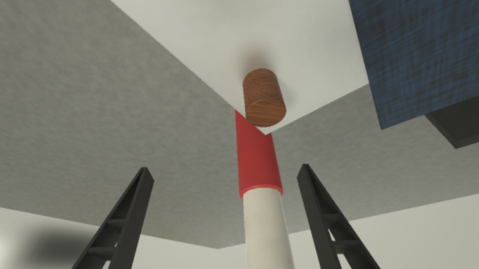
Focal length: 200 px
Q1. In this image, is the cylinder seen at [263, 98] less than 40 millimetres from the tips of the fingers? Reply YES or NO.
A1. NO.

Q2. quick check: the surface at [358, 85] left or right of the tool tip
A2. Right.

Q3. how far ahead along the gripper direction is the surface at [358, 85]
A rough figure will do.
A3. Around 13 centimetres.

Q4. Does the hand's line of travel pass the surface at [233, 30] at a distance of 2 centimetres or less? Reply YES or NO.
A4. NO.

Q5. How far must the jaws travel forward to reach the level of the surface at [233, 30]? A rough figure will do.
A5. Around 13 centimetres.

